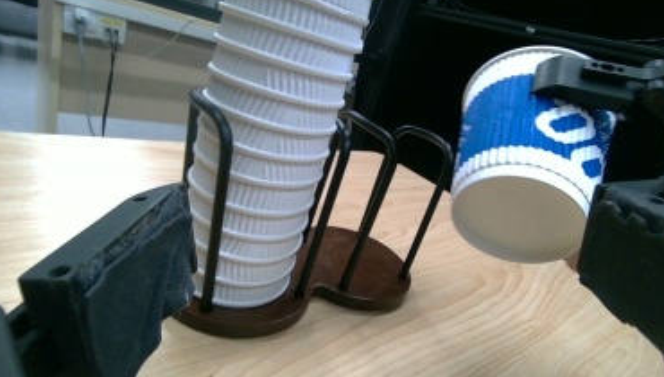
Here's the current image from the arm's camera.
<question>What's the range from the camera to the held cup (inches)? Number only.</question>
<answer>5.9</answer>
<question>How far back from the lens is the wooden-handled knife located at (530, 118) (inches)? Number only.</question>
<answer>No wooden-handled knife in this image.</answer>
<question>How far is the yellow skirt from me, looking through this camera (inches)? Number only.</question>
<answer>Not in frame.</answer>
